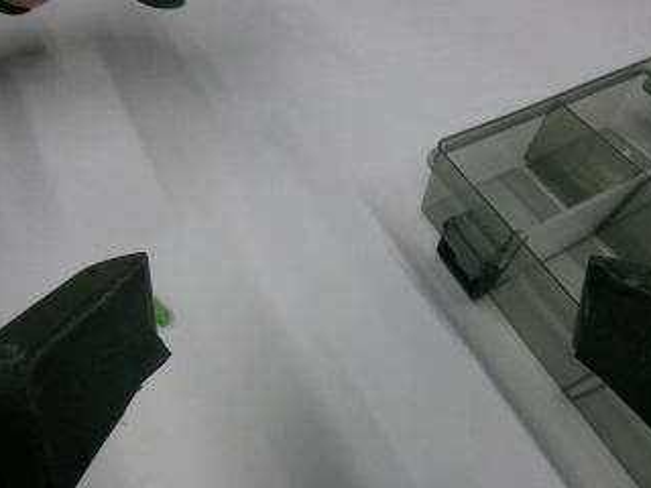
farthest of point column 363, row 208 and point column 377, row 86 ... Point column 377, row 86
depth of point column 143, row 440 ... 0.15 m
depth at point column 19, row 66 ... 0.25 m
